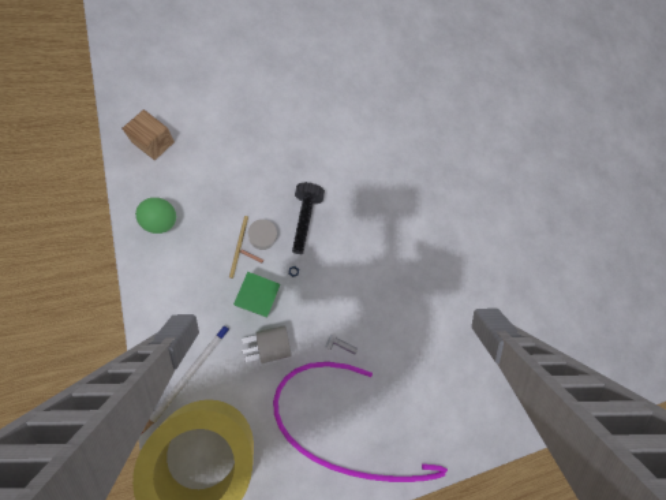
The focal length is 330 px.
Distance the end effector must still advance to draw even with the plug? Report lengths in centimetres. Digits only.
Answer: 20.2
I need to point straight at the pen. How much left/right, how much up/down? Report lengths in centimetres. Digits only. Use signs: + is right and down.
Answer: (-16.6, 19.8)
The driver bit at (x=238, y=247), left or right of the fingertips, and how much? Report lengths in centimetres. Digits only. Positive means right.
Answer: -11.9
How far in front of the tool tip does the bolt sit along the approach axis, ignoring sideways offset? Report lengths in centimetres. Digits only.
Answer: 31.7
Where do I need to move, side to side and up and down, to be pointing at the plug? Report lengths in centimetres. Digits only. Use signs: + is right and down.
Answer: (-7.1, 16.4)
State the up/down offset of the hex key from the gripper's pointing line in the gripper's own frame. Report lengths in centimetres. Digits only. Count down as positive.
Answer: 18.9
